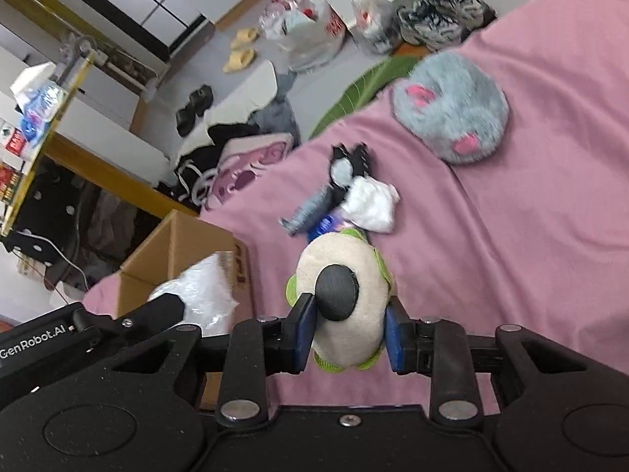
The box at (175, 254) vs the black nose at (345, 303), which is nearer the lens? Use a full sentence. Between the box at (175, 254) and the black nose at (345, 303), the lens is nearest to the black nose.
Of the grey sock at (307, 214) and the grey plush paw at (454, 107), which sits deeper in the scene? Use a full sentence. Between the grey sock at (307, 214) and the grey plush paw at (454, 107), the object deeper in the scene is the grey sock.
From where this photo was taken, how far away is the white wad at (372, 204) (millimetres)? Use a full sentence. The depth of the white wad at (372, 204) is 300 millimetres.
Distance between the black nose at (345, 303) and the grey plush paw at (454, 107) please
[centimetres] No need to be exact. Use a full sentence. The distance from the black nose at (345, 303) to the grey plush paw at (454, 107) is 18 centimetres.
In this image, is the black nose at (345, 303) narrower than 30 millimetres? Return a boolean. true
